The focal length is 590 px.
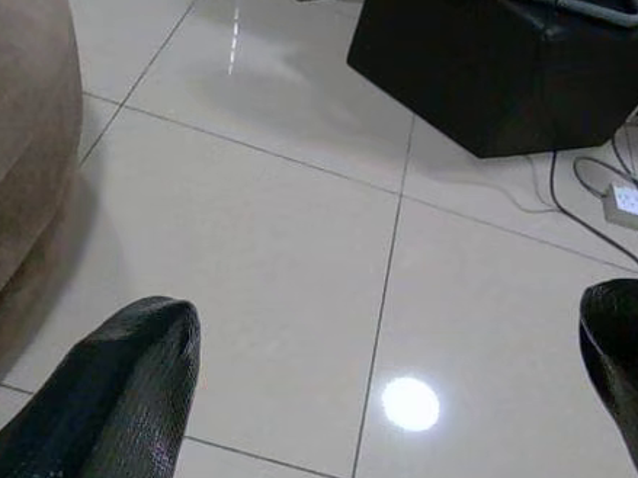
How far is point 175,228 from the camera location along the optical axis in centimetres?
98.2

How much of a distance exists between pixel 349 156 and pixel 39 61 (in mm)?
639

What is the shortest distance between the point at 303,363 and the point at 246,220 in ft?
0.906

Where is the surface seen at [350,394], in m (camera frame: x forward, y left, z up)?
(0.875, -0.047, -0.232)

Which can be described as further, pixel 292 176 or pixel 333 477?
pixel 292 176

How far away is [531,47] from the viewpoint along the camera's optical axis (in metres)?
1.041

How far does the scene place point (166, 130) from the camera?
43.56 inches

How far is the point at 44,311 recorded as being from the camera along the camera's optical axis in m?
0.855

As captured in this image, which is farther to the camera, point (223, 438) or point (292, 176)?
point (292, 176)

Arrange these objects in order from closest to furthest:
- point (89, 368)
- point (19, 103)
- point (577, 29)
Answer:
point (89, 368)
point (19, 103)
point (577, 29)

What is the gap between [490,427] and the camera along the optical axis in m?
0.887

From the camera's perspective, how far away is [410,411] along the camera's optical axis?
0.876 m

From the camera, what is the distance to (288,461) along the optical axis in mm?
800

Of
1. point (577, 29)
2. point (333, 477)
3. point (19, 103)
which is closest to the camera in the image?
point (19, 103)

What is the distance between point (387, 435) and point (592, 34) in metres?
0.788

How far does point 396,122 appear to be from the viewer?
4.135ft

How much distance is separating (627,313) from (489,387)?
0.897 metres

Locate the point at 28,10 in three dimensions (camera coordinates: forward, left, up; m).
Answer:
(0.660, 0.316, 0.248)

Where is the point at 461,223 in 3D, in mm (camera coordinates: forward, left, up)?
(1126, -273, 30)

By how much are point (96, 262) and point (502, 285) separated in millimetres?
686

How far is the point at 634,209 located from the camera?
1210 millimetres

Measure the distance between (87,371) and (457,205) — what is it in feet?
3.691
